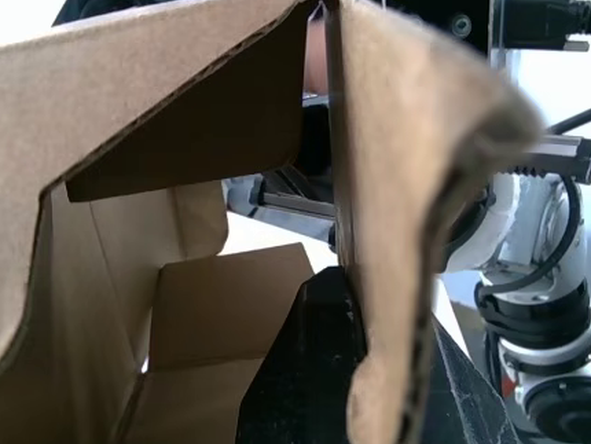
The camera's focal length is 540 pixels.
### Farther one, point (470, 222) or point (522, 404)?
Point (522, 404).

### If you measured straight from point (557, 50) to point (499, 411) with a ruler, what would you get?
About 15 cm.

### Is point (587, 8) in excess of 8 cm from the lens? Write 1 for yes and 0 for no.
1

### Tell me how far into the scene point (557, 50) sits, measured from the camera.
About 18 cm.

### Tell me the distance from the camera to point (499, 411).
About 7 cm.

